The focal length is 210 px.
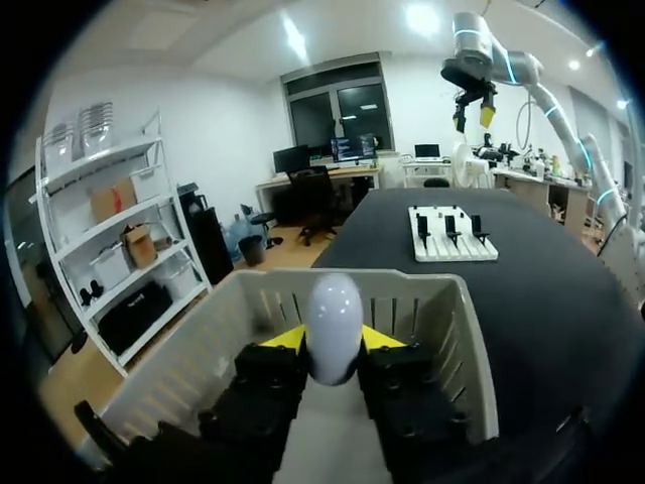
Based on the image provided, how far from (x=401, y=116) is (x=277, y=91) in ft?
6.891

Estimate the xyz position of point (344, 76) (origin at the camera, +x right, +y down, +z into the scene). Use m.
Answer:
(0.190, -2.680, 2.543)

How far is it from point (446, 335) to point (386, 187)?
2.973m

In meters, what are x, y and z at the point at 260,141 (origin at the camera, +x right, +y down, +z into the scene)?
(-1.073, -1.572, 2.780)

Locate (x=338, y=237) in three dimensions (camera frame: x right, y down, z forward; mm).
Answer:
(14, -21, 487)

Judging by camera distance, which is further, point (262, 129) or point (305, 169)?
point (262, 129)

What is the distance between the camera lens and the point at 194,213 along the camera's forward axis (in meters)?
1.644

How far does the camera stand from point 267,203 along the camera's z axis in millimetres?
3028

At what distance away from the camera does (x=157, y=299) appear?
1220 millimetres

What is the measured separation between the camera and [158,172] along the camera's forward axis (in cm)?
116.3

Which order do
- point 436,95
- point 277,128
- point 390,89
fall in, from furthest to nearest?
point 277,128 → point 390,89 → point 436,95

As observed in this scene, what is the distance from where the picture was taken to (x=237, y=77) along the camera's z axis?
2.111 metres

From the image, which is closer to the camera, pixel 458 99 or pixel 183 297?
pixel 458 99

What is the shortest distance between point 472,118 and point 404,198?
272.1 cm

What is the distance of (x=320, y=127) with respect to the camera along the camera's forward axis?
10.096 feet

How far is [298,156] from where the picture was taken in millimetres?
2861

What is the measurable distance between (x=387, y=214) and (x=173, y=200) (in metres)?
1.576

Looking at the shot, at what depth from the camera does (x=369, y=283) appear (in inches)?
7.22

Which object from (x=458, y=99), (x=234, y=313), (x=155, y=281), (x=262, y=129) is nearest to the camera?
(x=234, y=313)

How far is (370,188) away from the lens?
8.402ft

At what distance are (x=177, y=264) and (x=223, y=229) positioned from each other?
30.57 inches

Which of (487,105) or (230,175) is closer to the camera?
(487,105)

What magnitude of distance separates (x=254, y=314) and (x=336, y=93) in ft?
11.595
